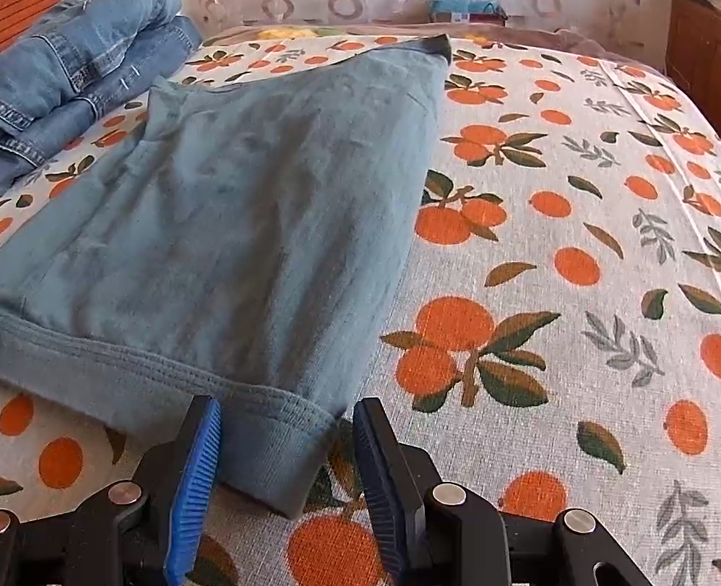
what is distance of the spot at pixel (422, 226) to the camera 201 mm.
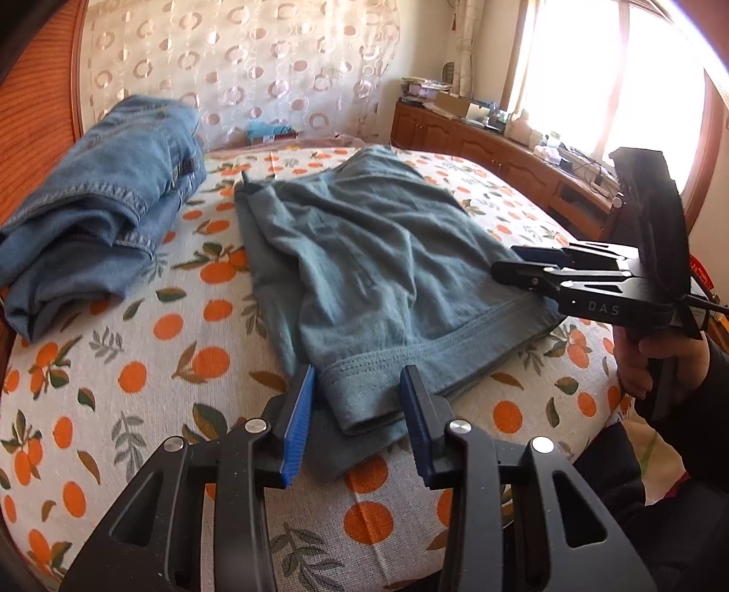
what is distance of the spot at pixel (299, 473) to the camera 103 mm.
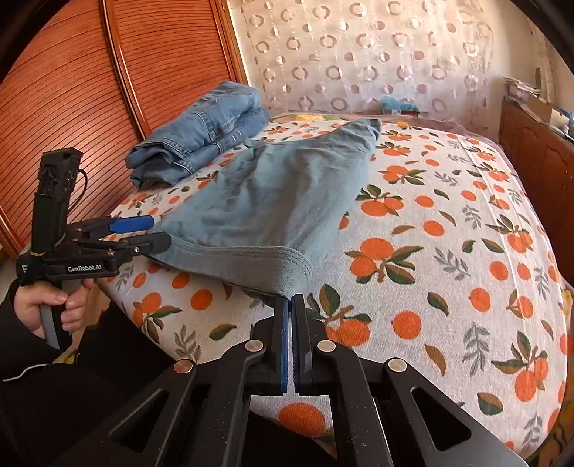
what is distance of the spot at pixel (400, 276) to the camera 159 mm.
